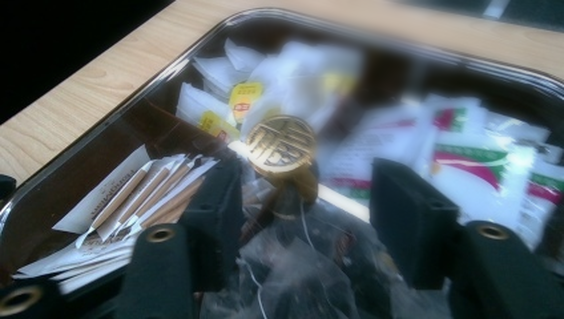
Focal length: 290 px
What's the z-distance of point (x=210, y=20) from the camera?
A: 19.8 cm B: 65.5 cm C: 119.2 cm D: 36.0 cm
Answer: D
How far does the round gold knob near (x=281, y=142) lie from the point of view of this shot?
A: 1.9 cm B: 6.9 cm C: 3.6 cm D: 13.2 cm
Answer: D
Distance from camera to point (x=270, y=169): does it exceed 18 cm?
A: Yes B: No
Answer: B
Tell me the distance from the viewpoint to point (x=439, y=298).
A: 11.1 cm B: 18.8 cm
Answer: A
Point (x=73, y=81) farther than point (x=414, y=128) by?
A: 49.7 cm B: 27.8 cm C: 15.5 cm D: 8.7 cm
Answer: C
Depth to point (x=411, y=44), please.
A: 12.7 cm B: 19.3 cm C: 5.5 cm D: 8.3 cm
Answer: B
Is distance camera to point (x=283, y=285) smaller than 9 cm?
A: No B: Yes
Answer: A
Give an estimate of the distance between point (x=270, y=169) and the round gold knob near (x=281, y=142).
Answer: 1.4 cm.
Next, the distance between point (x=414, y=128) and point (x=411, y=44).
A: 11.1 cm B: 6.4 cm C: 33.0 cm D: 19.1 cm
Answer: B
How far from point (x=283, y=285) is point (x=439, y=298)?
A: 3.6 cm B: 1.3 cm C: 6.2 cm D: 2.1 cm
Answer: C
